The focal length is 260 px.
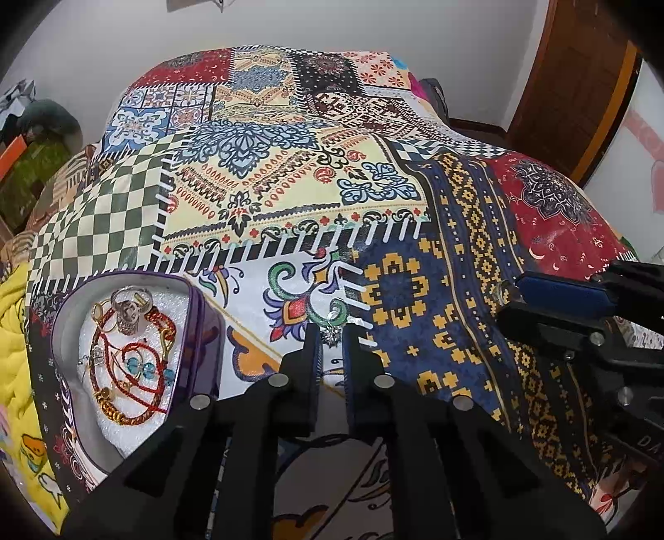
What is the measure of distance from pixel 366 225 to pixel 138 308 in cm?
12.8

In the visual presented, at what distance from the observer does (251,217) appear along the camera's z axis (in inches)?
5.42

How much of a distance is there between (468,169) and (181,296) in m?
0.211

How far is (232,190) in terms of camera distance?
0.470ft

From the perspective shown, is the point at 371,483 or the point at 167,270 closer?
the point at 371,483

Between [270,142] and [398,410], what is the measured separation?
180 mm

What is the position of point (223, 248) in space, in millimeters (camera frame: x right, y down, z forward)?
(-62, -11, 135)

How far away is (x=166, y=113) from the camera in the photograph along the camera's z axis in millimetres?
332

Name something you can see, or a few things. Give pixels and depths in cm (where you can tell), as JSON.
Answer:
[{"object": "open purple heart-shaped tin", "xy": [199, 332], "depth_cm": 9.2}, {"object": "chunky silver ring", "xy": [129, 310]}, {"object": "small sparkly silver charm", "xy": [333, 332], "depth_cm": 12.4}]

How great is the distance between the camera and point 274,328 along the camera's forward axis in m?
0.121

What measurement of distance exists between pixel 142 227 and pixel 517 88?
2.295 metres

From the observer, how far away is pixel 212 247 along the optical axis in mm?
136

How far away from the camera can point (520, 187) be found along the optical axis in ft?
0.617

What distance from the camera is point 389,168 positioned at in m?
0.176

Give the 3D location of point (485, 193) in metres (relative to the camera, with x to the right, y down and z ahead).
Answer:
(0.121, -0.059, 0.171)

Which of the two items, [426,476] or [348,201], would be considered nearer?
[426,476]

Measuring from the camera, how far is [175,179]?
0.145 m

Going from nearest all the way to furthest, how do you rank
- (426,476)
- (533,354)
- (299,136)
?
(426,476) → (533,354) → (299,136)
